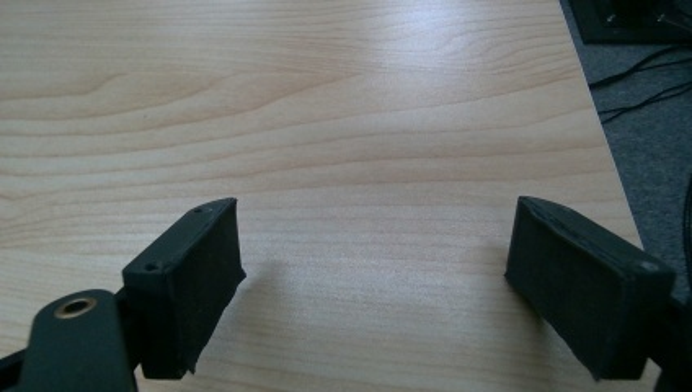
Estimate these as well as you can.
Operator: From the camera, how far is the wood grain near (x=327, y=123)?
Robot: Estimated at 13.8 centimetres.
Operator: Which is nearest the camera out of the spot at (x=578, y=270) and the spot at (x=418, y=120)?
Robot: I'd say the spot at (x=578, y=270).
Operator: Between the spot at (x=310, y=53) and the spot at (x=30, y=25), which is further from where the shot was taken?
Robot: Probably the spot at (x=30, y=25).
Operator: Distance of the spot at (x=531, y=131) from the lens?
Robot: 12.9 centimetres.
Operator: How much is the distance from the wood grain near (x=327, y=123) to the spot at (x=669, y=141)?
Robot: Approximately 128.2 centimetres.
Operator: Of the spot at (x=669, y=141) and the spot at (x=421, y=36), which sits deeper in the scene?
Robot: It would be the spot at (x=669, y=141).
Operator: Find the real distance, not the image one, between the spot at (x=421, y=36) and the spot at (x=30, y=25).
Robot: Around 20.5 centimetres, point to point.
